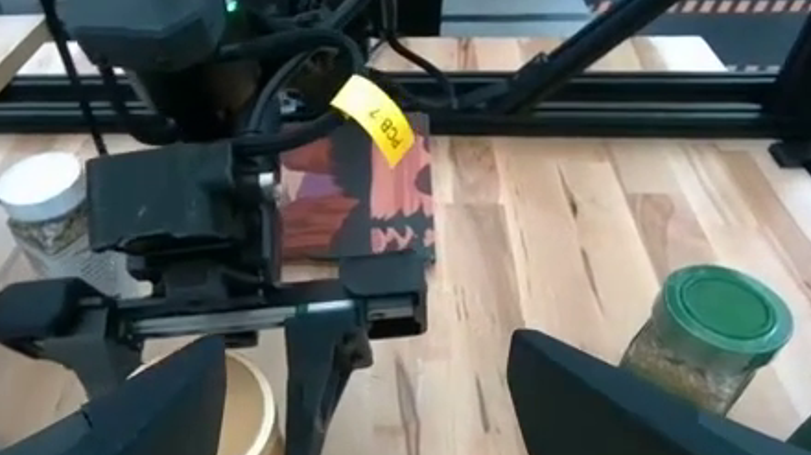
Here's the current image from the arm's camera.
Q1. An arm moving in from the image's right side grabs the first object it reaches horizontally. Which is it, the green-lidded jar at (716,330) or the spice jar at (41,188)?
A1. The green-lidded jar

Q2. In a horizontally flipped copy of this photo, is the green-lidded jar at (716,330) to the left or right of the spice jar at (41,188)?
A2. Left

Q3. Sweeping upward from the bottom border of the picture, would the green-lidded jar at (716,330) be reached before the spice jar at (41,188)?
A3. Yes

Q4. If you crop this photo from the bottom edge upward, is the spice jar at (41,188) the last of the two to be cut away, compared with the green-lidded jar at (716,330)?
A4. Yes

